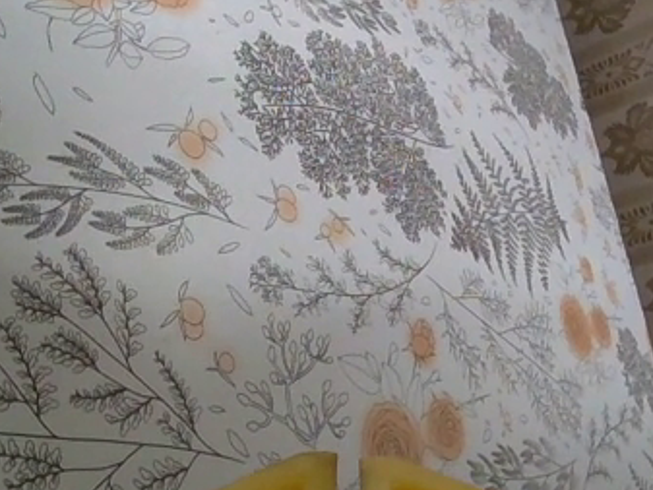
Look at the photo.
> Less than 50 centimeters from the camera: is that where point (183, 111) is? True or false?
True
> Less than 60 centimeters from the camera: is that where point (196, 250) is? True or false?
True
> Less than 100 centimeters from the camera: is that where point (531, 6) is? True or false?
True
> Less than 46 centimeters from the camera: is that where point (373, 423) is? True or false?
True
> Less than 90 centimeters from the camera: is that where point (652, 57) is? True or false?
True
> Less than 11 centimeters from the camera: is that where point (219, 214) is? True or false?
False
